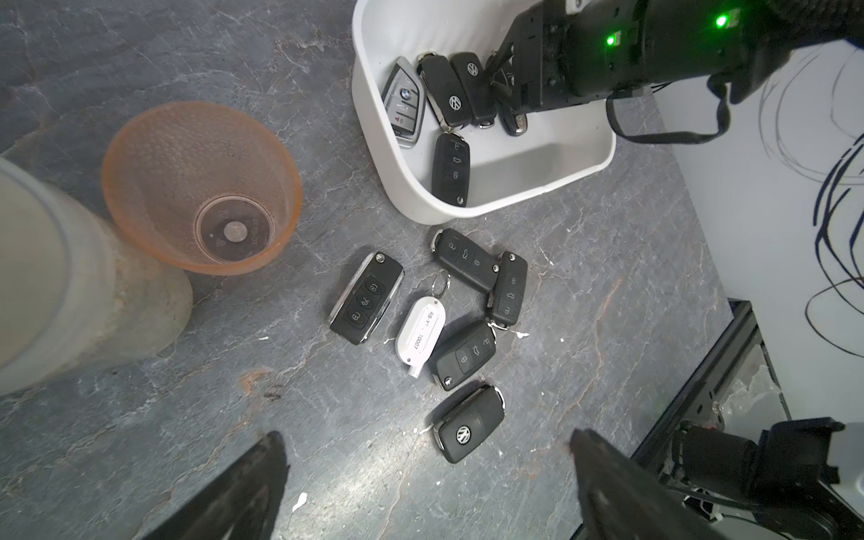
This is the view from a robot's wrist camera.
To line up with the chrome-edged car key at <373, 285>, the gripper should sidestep left.
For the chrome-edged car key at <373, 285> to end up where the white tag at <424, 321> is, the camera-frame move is 3.7 cm right, 2.8 cm down and 2.1 cm forward.
